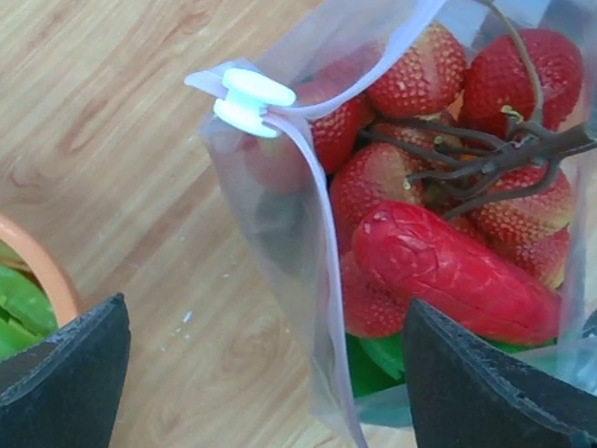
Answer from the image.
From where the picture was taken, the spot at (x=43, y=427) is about 0.088 m away.
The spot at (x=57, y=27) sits 0.435 m from the camera.
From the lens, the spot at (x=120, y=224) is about 0.401 m away.
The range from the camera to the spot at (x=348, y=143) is 0.217 m.
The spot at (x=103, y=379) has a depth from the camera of 0.121 m.
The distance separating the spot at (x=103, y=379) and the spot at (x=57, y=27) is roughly 0.391 m.
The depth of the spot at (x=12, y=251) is 0.227 m.
